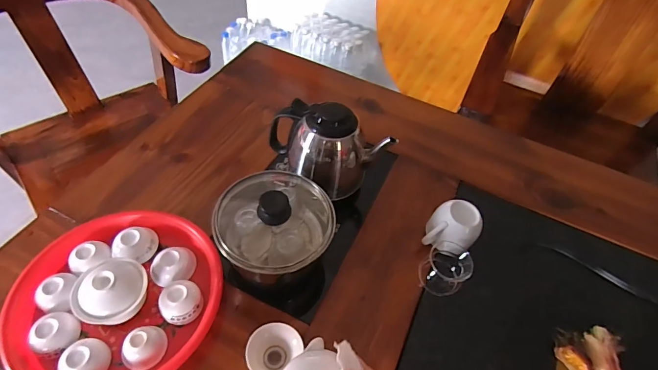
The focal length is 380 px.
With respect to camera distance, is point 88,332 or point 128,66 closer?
point 88,332

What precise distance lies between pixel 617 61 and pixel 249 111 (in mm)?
1150

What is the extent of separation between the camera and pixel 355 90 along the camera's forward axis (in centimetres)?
83.4

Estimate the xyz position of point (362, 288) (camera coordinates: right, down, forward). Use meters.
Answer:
(0.048, 0.150, 0.551)

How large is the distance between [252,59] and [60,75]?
2.317 feet

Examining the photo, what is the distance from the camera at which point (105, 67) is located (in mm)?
2159

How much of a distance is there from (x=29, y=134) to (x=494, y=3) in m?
1.634

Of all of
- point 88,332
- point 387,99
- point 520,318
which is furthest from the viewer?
point 387,99

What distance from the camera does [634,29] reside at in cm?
112.1

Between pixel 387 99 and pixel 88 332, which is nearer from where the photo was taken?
pixel 88 332

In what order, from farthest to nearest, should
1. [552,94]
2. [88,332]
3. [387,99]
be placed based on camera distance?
[552,94]
[387,99]
[88,332]

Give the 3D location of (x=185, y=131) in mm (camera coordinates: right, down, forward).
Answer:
(-275, -102, 728)

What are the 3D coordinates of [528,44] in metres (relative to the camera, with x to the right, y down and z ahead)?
(0.760, -0.535, 1.445)

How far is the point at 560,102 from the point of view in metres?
1.281

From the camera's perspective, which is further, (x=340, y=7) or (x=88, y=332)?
(x=340, y=7)

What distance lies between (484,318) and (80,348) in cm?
52.6

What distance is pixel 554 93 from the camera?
4.233ft

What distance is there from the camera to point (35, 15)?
1.063 meters

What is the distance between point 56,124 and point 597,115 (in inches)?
68.33

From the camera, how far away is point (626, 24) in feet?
3.689

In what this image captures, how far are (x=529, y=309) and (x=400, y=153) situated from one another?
0.338 m

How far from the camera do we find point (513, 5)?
122.3 cm

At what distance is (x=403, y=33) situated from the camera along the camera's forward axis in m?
1.631
